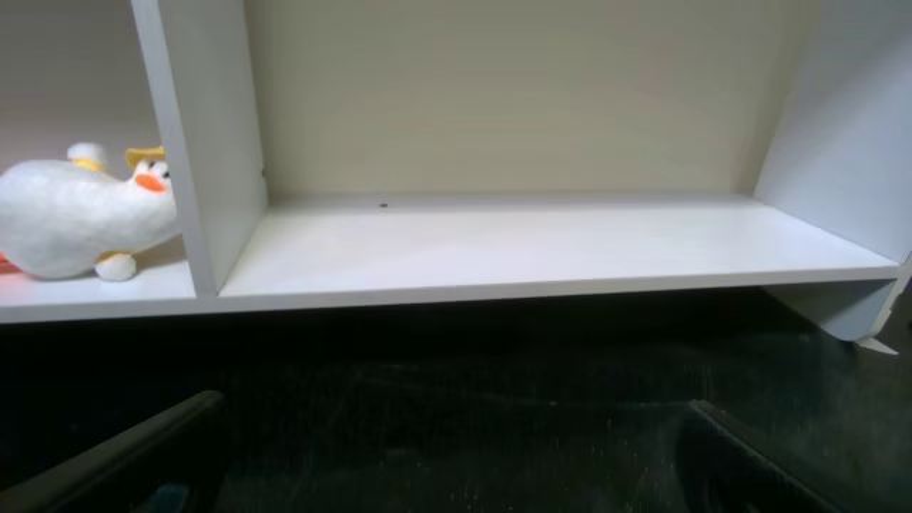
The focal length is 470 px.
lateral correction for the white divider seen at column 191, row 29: Left.
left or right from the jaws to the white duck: Left.
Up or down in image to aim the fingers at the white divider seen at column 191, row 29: Up.
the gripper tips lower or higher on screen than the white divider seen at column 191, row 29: Lower.
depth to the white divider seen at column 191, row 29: 27.2 centimetres.
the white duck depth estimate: 28.3 centimetres.
